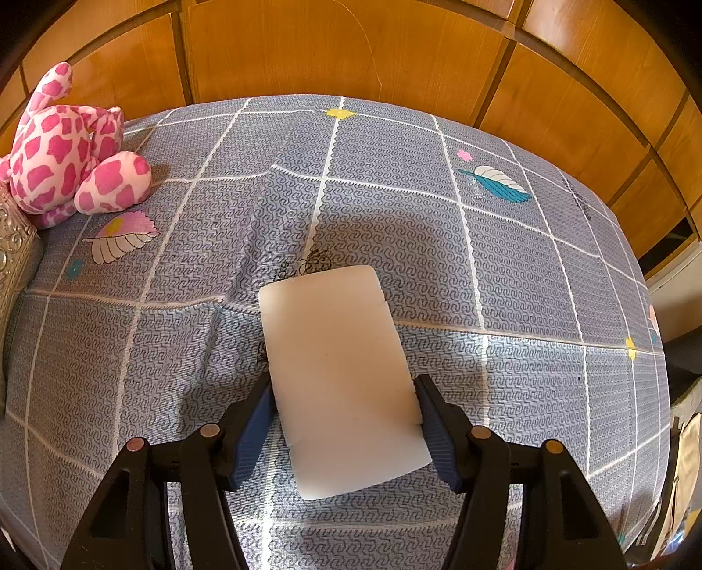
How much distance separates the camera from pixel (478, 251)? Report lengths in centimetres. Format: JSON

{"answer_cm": 16.5}

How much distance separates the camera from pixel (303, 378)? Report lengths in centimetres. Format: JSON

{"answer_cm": 10.3}

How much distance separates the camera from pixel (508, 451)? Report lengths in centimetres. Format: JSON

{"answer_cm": 6.1}

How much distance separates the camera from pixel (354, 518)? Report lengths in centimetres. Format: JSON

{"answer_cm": 9.3}

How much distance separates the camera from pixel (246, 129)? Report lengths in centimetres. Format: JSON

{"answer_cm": 19.3}

